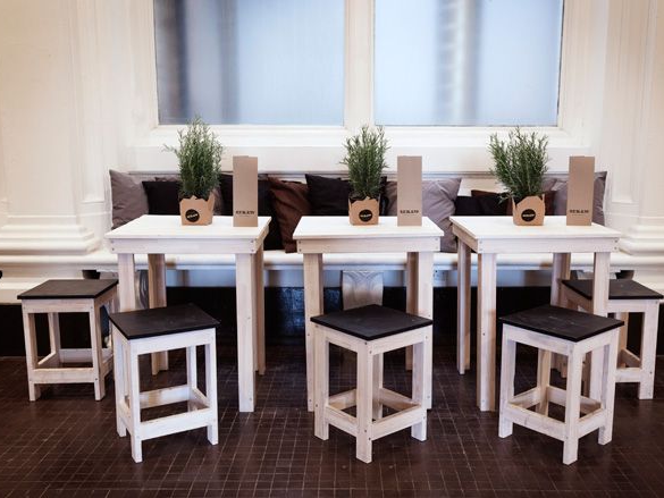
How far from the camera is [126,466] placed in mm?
2572

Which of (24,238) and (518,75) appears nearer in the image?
(24,238)

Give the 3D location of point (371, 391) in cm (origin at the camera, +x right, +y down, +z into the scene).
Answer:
(16, 56, 258)

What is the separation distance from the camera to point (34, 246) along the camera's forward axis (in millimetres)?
3821

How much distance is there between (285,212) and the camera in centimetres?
411

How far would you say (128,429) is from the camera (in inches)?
104

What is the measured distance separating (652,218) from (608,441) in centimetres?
165

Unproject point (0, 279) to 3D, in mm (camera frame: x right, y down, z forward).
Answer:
(-1920, 178, 3883)

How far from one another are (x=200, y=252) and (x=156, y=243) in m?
0.20

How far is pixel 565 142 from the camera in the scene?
4410mm

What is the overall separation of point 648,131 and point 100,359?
10.6 ft

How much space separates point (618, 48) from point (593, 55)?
319mm

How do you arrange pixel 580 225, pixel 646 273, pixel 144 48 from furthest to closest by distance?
pixel 144 48 → pixel 646 273 → pixel 580 225

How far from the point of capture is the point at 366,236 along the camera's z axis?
291 centimetres

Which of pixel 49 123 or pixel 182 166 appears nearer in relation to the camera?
pixel 182 166

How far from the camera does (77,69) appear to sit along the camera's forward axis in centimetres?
383

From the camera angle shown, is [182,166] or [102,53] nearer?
[182,166]

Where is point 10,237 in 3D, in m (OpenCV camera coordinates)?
(-1.84, -0.07, 3.84)

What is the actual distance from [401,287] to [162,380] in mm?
1478

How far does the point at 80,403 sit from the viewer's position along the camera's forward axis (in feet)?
10.4

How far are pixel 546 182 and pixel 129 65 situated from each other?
9.27 feet

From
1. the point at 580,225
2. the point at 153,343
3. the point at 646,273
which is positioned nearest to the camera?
the point at 153,343

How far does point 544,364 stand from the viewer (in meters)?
2.99
